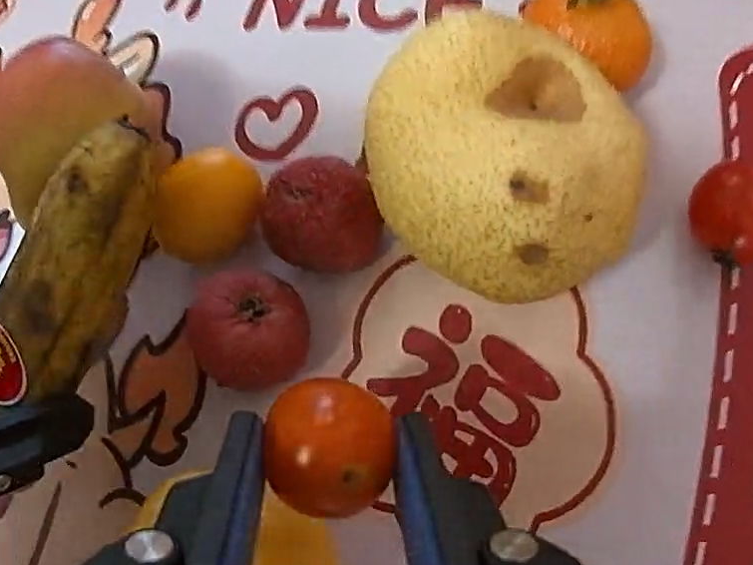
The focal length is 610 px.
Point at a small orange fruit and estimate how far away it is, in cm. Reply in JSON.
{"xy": [205, 204], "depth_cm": 17.6}
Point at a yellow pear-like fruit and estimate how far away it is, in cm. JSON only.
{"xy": [500, 153], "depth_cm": 11.8}
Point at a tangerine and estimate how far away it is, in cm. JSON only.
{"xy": [589, 28], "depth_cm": 14.6}
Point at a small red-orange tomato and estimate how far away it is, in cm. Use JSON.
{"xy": [330, 447], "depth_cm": 10.9}
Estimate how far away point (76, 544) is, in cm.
18.2
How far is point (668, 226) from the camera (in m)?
0.157
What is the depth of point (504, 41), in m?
0.128
